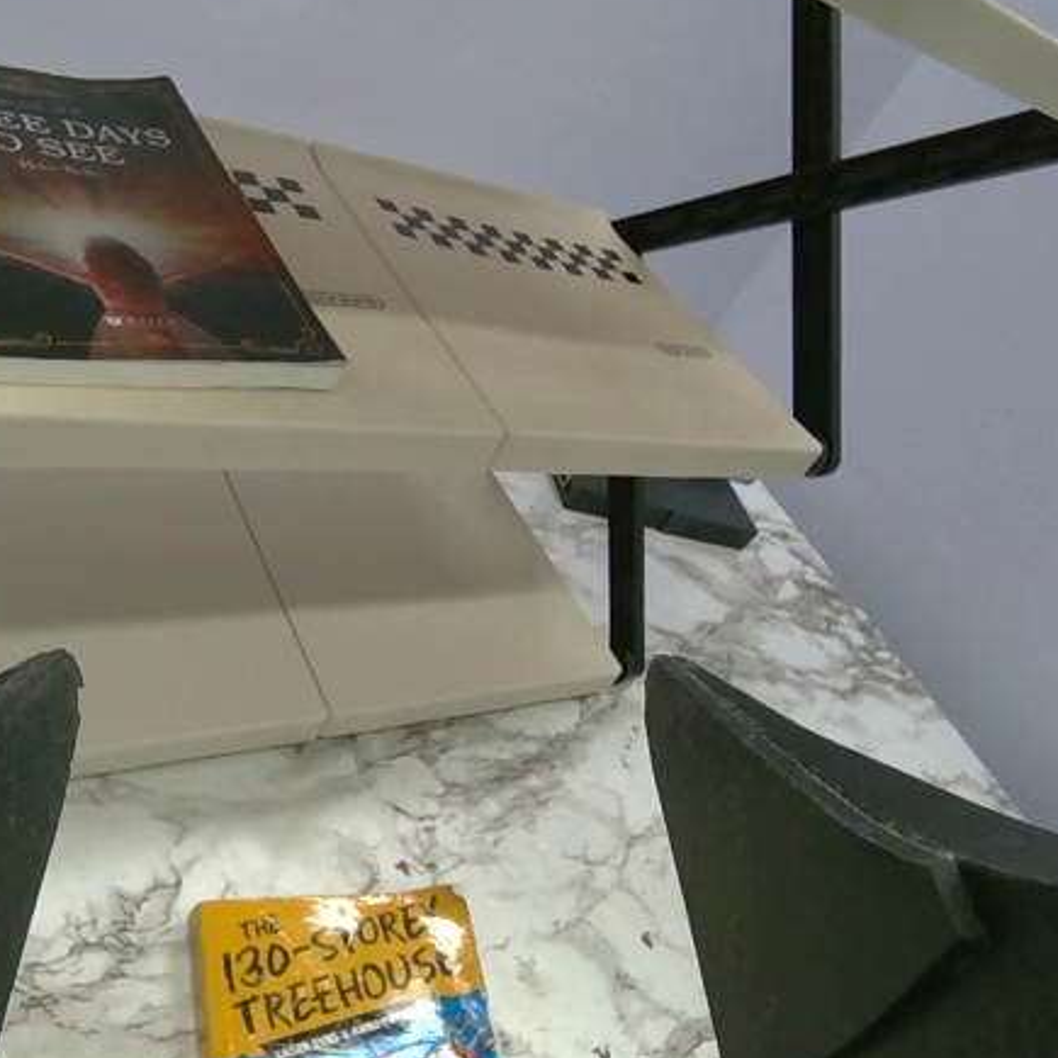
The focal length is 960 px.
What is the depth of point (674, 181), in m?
0.926
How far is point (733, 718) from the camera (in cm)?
11.3
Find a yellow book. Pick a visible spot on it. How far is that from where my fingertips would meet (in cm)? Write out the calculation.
Where the fingertips would meet: pixel (361, 677), depth ≈ 14.9 cm
Yellow book: pixel (339, 1005), depth ≈ 41.9 cm
Forward = object depth - fingertip depth = 41.9 - 14.9 = 27.0 cm
Right of the fingertips ≈ -2.2 cm
Down from the fingertips ≈ 17.9 cm
Total distance = √(forward² + right² + down²) = √(27.0² + (-2.2)² + 17.9²) = 32.5 cm
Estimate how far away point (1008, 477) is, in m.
0.833
